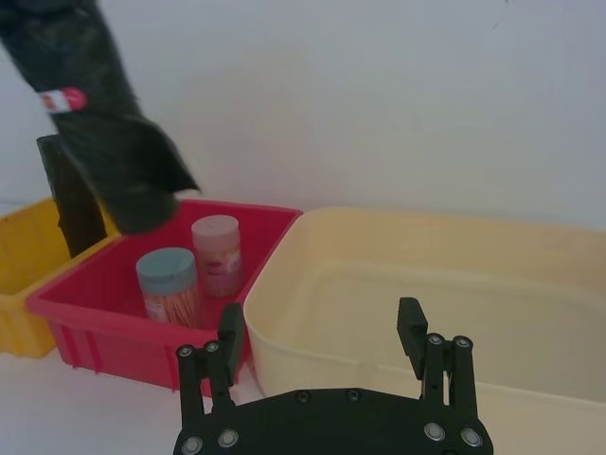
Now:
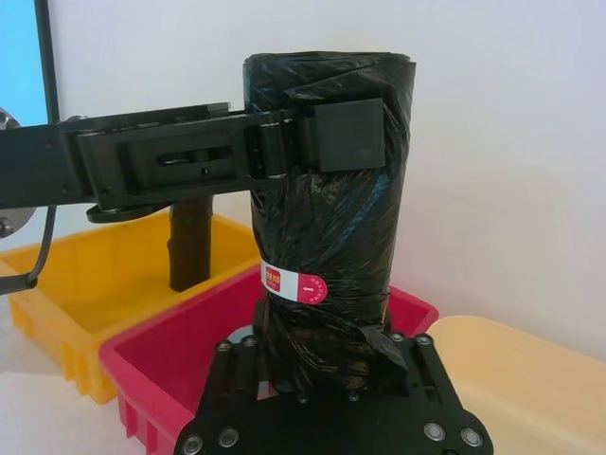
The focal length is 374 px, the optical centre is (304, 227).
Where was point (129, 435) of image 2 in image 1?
[75, 367]
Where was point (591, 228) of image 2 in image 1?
[387, 124]
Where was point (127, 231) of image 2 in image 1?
[11, 223]
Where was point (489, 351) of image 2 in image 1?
[341, 228]
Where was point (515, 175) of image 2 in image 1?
[330, 97]
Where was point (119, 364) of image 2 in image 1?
[48, 305]
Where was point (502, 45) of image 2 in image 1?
out of view
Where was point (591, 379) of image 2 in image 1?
[404, 223]
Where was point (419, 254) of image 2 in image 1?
[281, 177]
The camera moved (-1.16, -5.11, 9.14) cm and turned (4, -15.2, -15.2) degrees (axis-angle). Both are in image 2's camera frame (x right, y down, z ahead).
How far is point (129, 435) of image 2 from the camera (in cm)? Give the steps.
Same point in image 1: (75, 367)
Lens distortion: small
Without the rotation = (75, 367) rotated by (-4, 15.2, 15.2) degrees = (163, 331)
Disparity in y = 331 - 435 = -104 px
Pixels from centre = 331 - 227 = 104 px
Depth = (focal length · move down - pixels from centre · move ahead) / disparity = (374 · (-5.11) - 104 · 9.14) / (-104) = (-1911.14 - 950.56) / (-104) = -2861.7 / (-104) = 27.5 cm
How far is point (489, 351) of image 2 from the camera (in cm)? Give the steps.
Same point in image 1: (341, 228)
Lens distortion: small
Without the rotation = (341, 228) rotated by (-4, 15.2, 15.2) degrees = (440, 279)
Disparity in y = 279 - 351 = -72 px
Pixels from centre = 279 - 227 = 52 px
Depth = (focal length · move down - pixels from centre · move ahead) / disparity = (374 · (-5.11) - 52 · 9.14) / (-72) = (-1911.14 - 475.28) / (-72) = -2386.42 / (-72) = 33.1 cm
